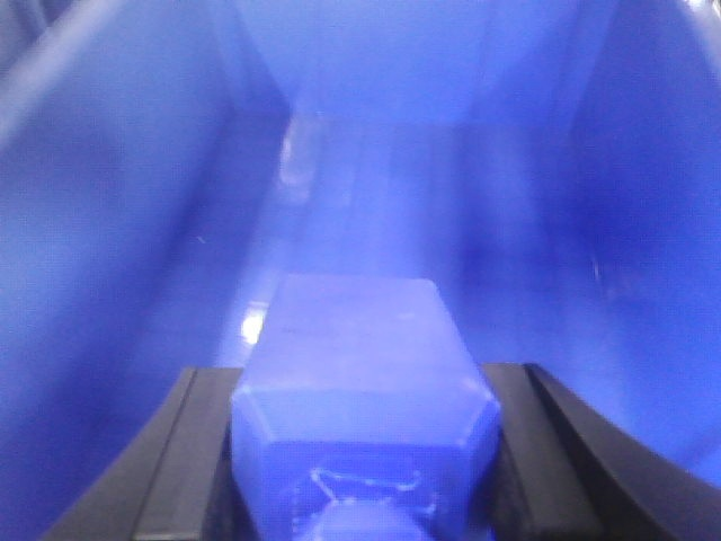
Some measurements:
### If I'm looking through this camera, how far away is point [55, 95]?
27.2 centimeters or so.

### Give the 3D distance separating point [404, 436] and point [662, 97].
Best guess: 32.7 centimeters.

### How far away from the viewer does point [662, 97] sit?
I'd say 33.2 centimeters.

### For point [98, 133] and point [287, 347], which is farther from the camera?
point [98, 133]

### For this photo, is point [404, 436] or point [452, 291] closer to the camera?
Point [404, 436] is closer.

